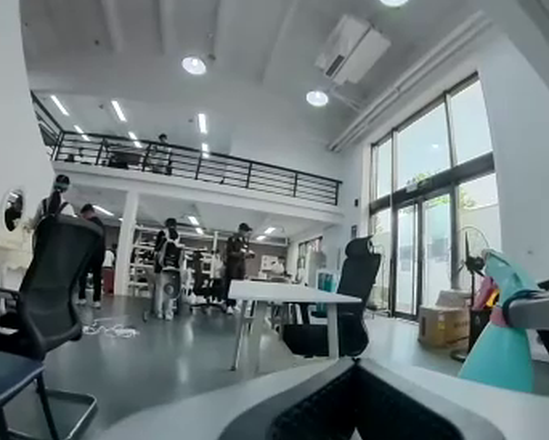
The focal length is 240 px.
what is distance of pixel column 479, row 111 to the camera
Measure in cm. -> about 279.9 cm
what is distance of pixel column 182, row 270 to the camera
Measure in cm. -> about 363.1 cm
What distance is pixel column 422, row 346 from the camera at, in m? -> about 2.273 m
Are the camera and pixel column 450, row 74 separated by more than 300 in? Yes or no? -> no
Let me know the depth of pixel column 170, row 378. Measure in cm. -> about 156.5 cm
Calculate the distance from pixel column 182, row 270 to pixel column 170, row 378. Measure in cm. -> about 217.8 cm
